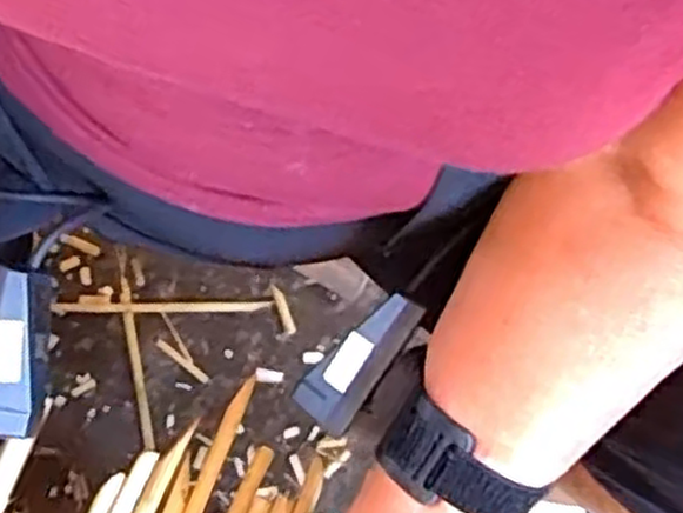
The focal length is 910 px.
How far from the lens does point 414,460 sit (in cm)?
35.8

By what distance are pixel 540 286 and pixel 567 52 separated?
0.424 ft

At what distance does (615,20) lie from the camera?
215 mm

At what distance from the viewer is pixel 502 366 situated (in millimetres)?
340

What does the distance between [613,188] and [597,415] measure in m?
0.09

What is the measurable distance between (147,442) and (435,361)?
1.367 ft

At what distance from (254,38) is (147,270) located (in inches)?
21.18

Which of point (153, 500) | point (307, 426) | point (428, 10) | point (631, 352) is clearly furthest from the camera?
point (307, 426)

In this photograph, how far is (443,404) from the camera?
358 millimetres

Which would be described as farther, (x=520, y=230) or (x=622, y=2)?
(x=520, y=230)

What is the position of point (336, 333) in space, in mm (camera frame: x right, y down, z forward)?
(-4, 64, 754)

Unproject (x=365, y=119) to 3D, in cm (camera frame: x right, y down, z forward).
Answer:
(0.7, -4.1, 27.2)

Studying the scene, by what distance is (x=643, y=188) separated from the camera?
315 mm

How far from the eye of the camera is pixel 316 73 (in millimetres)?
257

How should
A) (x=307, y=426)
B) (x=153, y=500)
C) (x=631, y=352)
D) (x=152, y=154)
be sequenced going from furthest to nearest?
(x=307, y=426)
(x=153, y=500)
(x=152, y=154)
(x=631, y=352)

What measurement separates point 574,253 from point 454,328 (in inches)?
2.29

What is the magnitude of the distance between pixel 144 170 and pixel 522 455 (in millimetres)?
192

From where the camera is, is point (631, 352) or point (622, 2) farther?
point (631, 352)

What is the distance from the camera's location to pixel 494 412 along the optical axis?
1.123ft

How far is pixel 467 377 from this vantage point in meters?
0.35

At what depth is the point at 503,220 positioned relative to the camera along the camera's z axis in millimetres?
359

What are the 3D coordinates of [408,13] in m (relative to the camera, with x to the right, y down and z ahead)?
(0.017, -0.062, 0.234)

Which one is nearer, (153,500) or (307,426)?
(153,500)
